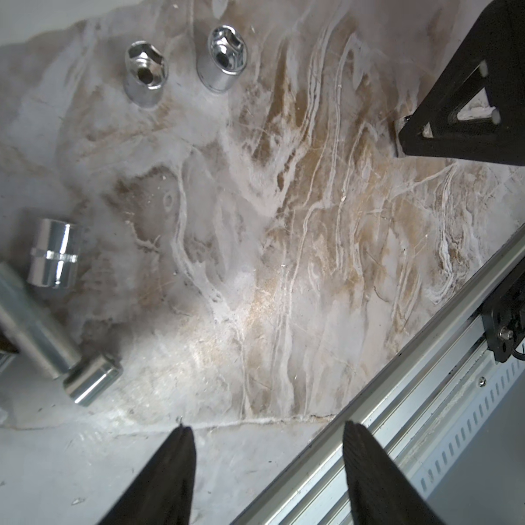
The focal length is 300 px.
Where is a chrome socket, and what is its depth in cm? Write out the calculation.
Pixel: (145, 77)
Edges: (125, 74), (167, 74)
Size in pixels = 167 − 125 = 42 px
Physical size ≈ 1.7 cm
Distance from the camera = focal length × physical size ÷ size in pixels = 300 × 1.7 ÷ 42 = 12.1 cm
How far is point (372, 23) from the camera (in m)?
0.194
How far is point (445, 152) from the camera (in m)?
0.175
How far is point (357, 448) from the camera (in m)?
0.080
